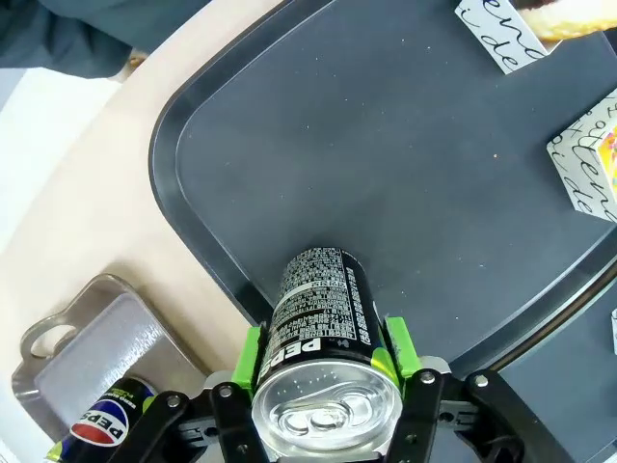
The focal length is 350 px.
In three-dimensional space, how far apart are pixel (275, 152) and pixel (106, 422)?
That's roughly 22.1 centimeters.

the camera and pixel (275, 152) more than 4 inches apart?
Yes.

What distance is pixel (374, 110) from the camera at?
I'd say 18.7 centimeters.

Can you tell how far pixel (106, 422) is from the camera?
The camera is 19.7 centimeters from pixel (106, 422).

